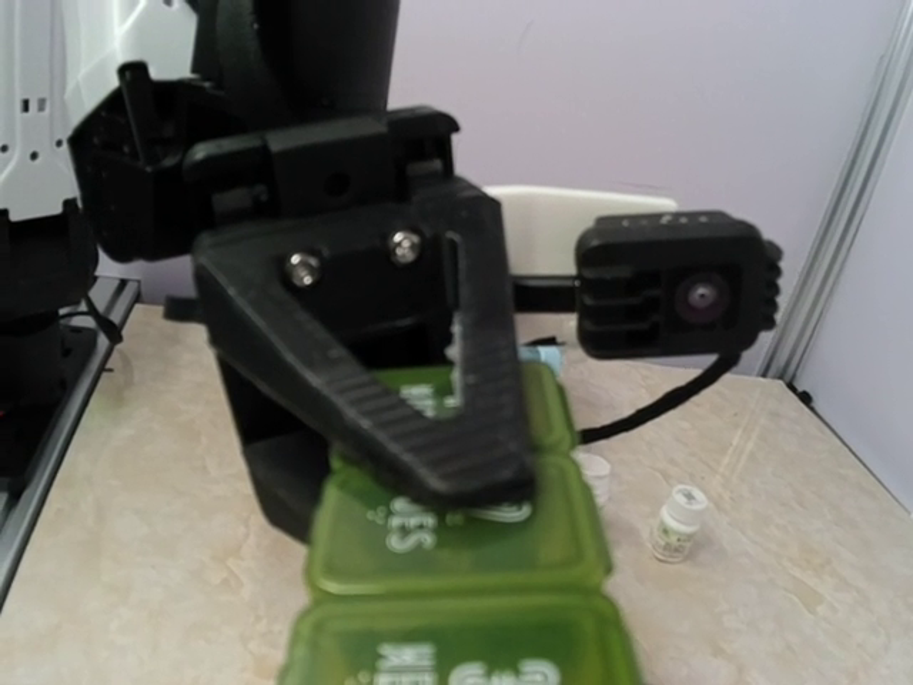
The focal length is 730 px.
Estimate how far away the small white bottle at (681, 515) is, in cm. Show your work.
Physical span ≈ 5.7 cm
Opposite edges: (662, 561), (694, 486)
Apparent span = √((694 - 662)² + (561 - 486)²) = 82 px
Depth = focal length · physical span / apparent span = 730 · 5.7 / 82 = 50.7 cm
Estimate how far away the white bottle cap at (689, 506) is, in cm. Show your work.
Physical span ≈ 2.3 cm
Opposite edges: (671, 497), (702, 512)
Apparent span = √((702 - 671)² + (512 - 497)²) = 34 px
Depth = focal length · physical span / apparent span = 730 · 2.3 / 34 = 49.4 cm
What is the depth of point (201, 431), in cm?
50.2
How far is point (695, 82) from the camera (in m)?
0.688
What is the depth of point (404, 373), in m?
0.136
